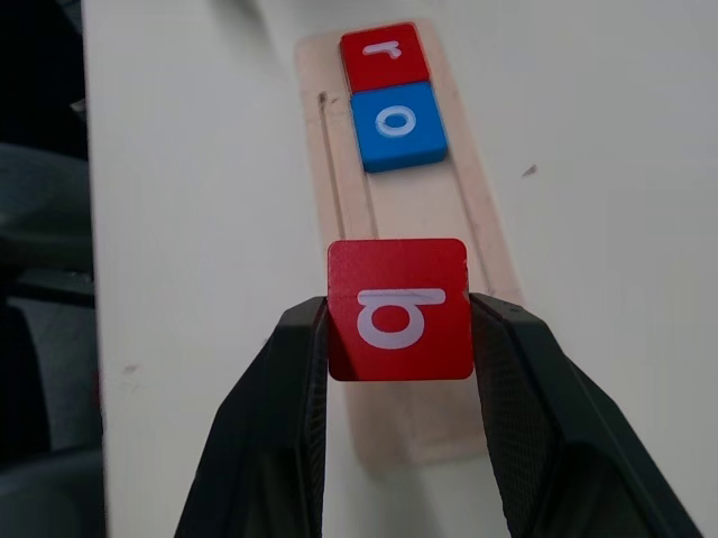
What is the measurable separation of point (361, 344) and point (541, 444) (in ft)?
0.132

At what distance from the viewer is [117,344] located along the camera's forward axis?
143mm

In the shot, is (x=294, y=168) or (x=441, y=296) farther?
(x=294, y=168)

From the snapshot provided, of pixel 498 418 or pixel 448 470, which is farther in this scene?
pixel 448 470

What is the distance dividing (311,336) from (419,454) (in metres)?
0.064

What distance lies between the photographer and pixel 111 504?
0.410ft

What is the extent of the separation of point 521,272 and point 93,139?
0.550 ft

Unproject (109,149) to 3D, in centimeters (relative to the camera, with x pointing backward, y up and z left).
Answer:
(-17.0, 4.6, 9.4)

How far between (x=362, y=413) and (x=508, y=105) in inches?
4.85

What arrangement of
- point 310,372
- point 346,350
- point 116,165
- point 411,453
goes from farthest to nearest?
point 116,165
point 411,453
point 346,350
point 310,372

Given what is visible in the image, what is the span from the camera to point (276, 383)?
6.7 cm

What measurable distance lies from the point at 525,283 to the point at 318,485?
9.8 cm

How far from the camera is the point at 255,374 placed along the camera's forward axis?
2.72 inches

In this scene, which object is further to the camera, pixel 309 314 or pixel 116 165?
pixel 116 165

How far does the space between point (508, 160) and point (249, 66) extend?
0.110 metres

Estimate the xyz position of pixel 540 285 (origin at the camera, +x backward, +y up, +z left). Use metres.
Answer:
(-0.140, -0.005, -0.059)

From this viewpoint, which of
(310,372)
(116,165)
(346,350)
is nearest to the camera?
(310,372)

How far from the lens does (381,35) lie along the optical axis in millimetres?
168

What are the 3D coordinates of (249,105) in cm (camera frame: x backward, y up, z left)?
(-17.3, 6.4, 4.0)

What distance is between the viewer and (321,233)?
14.9 cm

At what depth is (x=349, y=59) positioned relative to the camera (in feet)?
0.539

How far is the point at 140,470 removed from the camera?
5.05 inches

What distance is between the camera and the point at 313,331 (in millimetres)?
80
